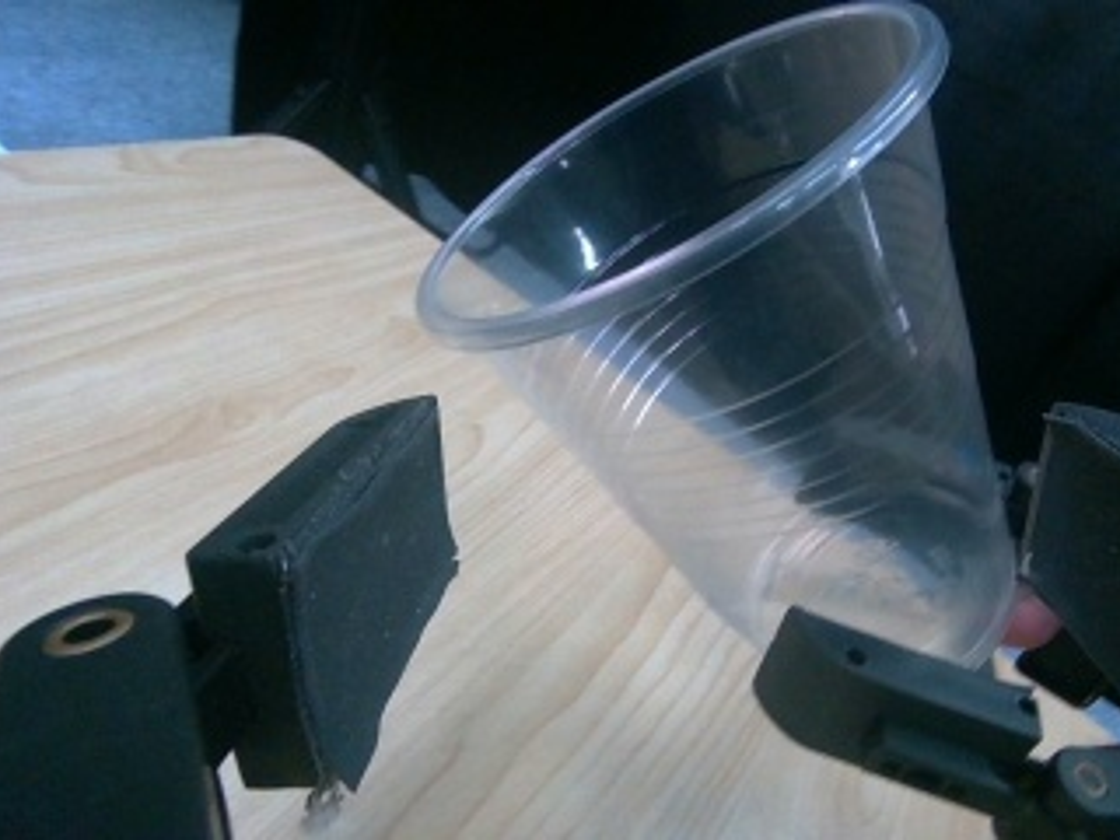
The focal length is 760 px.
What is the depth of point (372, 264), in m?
0.413
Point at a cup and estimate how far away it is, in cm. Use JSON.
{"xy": [698, 278], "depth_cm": 7.4}
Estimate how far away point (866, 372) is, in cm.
8.9
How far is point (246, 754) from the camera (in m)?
0.070
